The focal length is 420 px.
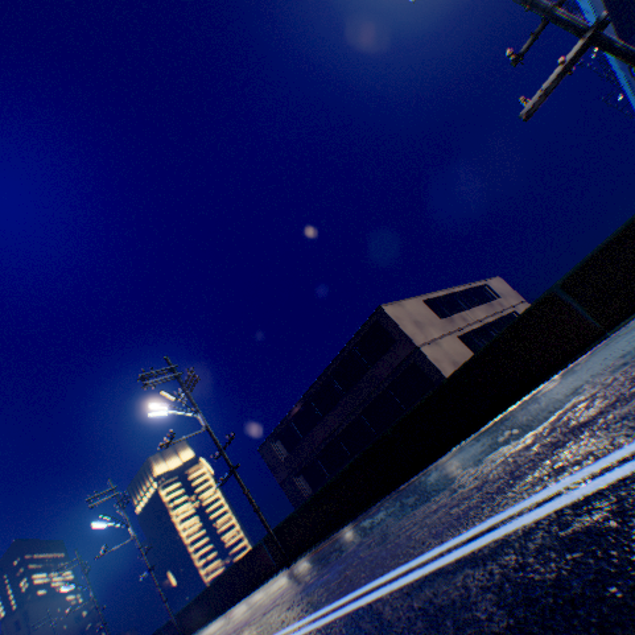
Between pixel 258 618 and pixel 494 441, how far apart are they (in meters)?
4.59

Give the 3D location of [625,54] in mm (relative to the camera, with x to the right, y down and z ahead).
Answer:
(5054, -4353, 7399)

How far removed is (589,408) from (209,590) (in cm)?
2178

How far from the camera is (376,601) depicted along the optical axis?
8.81ft

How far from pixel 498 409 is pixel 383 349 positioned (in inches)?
573

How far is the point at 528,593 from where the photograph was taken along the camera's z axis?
146 centimetres

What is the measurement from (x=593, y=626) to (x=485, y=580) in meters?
0.80

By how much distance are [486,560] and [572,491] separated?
513mm

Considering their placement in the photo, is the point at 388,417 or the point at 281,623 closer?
the point at 281,623

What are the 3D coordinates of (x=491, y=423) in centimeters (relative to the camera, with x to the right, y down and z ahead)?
(368, 226, 935)

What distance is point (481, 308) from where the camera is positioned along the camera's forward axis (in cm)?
3088

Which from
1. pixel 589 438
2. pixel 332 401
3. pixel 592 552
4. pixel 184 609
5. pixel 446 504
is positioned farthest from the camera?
pixel 332 401

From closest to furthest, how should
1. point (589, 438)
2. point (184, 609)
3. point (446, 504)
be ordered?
point (589, 438), point (446, 504), point (184, 609)

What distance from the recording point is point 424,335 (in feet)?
77.6

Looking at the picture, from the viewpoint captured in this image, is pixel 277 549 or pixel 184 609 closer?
pixel 277 549

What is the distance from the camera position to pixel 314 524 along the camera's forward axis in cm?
1449

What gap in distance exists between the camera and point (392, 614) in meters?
2.24

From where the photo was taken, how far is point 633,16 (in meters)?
32.7

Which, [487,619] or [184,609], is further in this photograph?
[184,609]

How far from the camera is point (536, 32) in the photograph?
8.27 m

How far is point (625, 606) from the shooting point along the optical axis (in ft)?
3.55

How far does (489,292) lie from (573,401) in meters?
32.9

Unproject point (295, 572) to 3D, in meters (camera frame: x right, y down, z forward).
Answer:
(-0.58, 6.20, 10.28)
